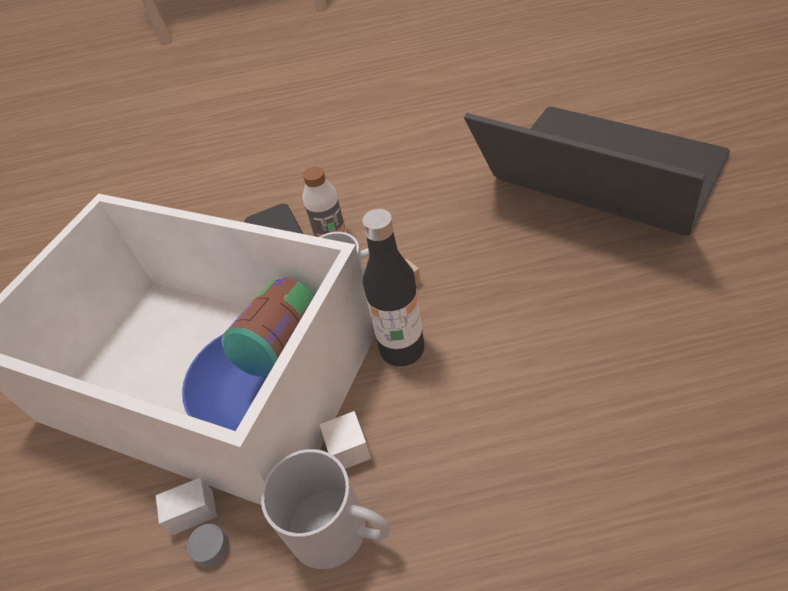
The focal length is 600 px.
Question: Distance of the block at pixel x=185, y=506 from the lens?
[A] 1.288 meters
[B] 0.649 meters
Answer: B

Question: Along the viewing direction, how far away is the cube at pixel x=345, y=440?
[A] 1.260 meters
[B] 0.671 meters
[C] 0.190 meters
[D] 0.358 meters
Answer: B

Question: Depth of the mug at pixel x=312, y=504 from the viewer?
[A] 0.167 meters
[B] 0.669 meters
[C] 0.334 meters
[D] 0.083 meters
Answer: B

